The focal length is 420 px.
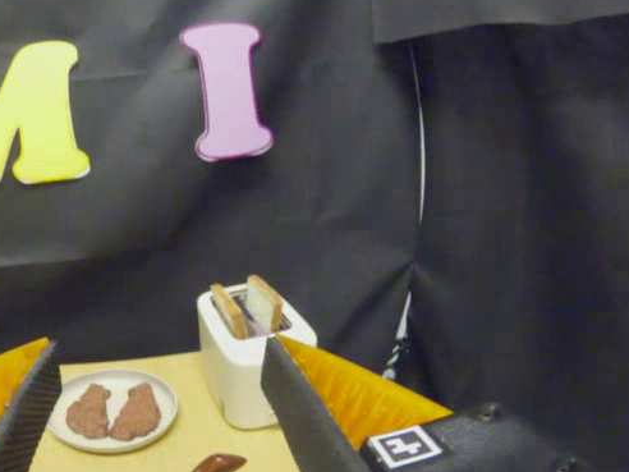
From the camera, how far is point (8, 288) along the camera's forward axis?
628 millimetres

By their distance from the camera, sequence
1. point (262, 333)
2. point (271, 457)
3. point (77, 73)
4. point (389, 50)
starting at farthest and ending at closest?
point (389, 50), point (77, 73), point (262, 333), point (271, 457)

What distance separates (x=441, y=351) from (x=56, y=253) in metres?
0.93

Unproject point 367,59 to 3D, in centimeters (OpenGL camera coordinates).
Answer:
(16.0, 46.3, -91.8)

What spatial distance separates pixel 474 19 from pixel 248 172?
62.4 centimetres

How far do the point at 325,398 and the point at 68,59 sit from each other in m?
0.80

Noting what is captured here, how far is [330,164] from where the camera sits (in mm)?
914

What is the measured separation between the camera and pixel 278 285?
92.6 cm

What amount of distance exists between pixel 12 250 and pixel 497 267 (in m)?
1.00

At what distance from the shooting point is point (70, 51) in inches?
23.81

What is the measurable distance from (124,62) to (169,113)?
0.488 feet

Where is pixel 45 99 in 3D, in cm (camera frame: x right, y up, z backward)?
(-48.3, 28.8, -60.1)

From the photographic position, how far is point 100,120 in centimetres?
66.6

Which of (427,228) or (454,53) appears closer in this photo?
(454,53)

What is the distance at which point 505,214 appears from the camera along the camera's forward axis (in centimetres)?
80.9

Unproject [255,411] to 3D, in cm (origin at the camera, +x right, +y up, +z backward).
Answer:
(-5.6, -26.1, -49.7)

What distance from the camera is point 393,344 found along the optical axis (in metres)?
1.16

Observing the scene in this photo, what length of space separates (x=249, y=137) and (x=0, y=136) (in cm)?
50.0

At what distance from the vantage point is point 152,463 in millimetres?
439

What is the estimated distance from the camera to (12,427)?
74mm

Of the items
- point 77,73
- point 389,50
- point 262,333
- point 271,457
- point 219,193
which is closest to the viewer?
point 271,457

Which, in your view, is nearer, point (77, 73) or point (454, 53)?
point (77, 73)

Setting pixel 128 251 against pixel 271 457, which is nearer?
pixel 271 457
